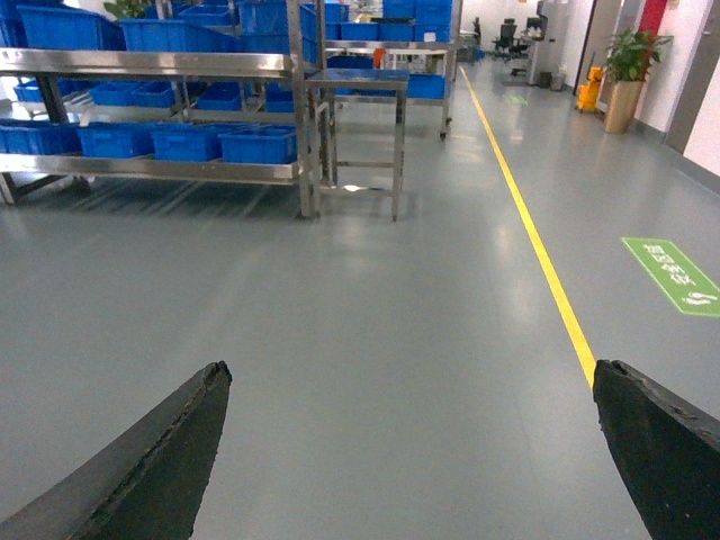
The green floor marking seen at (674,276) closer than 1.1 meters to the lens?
No.
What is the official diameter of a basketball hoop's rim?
18 inches (about 46 cm)
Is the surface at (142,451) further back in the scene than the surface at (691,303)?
No.
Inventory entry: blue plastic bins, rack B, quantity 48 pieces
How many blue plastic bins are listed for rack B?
48 pieces
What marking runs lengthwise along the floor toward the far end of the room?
A straight yellow line
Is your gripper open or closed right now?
It is open, with a wide gap between the two black fingers.
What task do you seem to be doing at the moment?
No handling task is evident; my empty gripper is just facing an open stretch of floor.
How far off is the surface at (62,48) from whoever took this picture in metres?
2.20 meters.
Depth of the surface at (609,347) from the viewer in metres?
1.67 meters.
